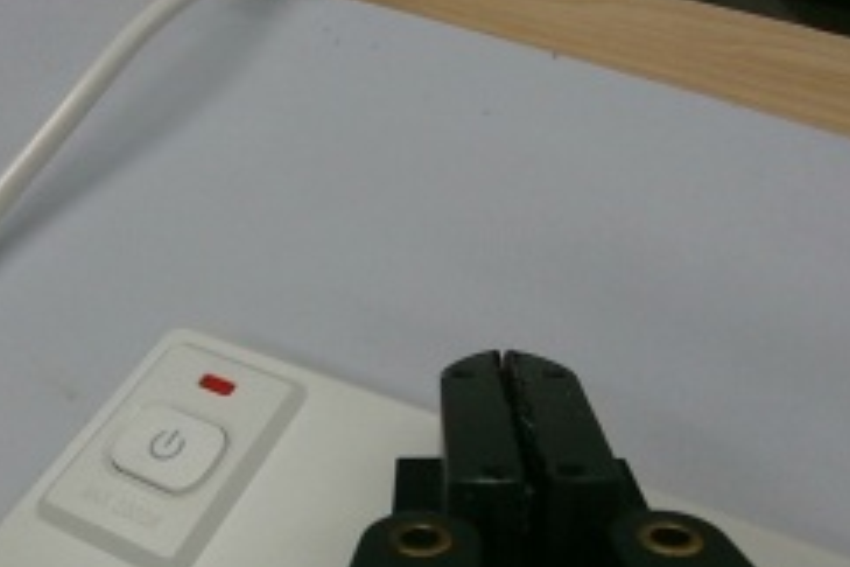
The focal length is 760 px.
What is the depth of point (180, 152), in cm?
21.9
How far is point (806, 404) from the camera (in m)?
0.153
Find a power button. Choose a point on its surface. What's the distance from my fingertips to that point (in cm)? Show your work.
Where the fingertips would meet: pixel (496, 411), depth: about 11.2 cm
Power button: pixel (173, 446), depth: about 12.3 cm
Ahead = object depth - fingertip depth = 12.3 - 11.2 = 1.1 cm
Right of the fingertips: about -5.1 cm
Down from the fingertips: about 0.6 cm
Total distance = sqrt(ahead^2 + right^2 + down^2) = sqrt(1.1^2 + (-5.1)^2 + 0.6^2) = 5.3 cm
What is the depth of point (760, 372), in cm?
15.9
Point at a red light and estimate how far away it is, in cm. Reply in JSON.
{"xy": [211, 383], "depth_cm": 13.0}
